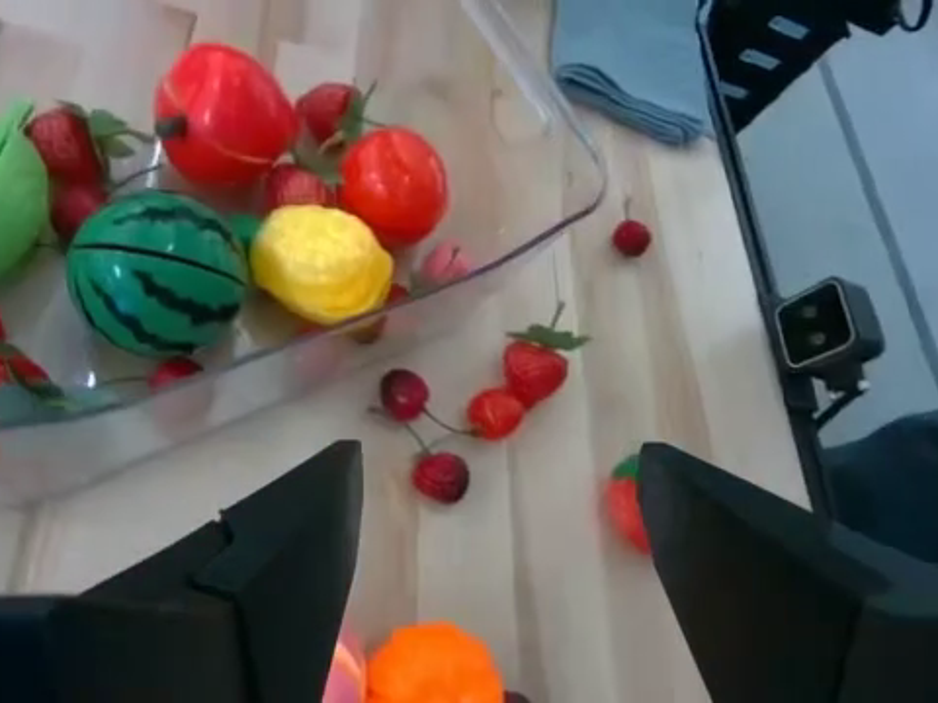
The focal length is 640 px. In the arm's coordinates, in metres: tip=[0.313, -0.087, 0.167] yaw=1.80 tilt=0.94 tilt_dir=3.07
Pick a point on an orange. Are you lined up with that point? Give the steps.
Orange: pixel (434, 666)
Spot straight below the gripper: (314, 609)
Gap right in the image ≈ 0.035 m
Gap up in the image ≈ -0.021 m
Image right, in the arm's axes = (cos(yaw), sin(yaw)) = (cos(1.80), sin(1.80)) = (-0.227, 0.974)
Image up, in the arm's axes = (-sin(yaw), cos(yaw)) = (-0.974, -0.227)
Move = gap right × image right + gap up × image up = 0.035 × (-0.227, 0.974) + (-0.021) × (-0.974, -0.227) = (0.013, 0.039) m
New position = tip + move = (0.313, -0.087) + (0.013, 0.039) = (0.326, -0.048) m
Length of the move = √(0.013² + 0.039²) = 0.041 m
Lined up (within 0.02 m)? 0.041 ≥ 0.02, so no
